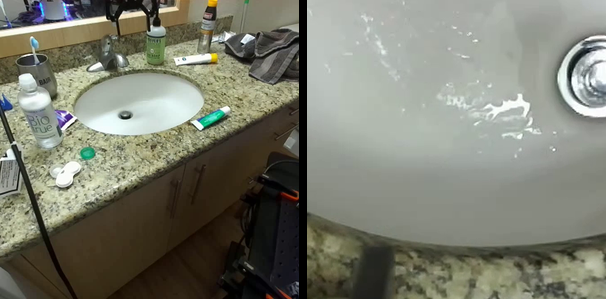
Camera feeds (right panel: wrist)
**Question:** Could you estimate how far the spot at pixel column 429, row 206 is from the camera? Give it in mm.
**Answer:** roughly 305 mm

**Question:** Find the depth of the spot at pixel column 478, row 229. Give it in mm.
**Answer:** roughly 305 mm

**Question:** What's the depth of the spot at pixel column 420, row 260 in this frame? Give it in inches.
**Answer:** roughly 11.7 in

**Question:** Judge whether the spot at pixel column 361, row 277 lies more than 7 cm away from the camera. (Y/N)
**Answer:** Y

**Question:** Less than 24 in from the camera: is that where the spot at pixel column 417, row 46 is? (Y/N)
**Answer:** Y

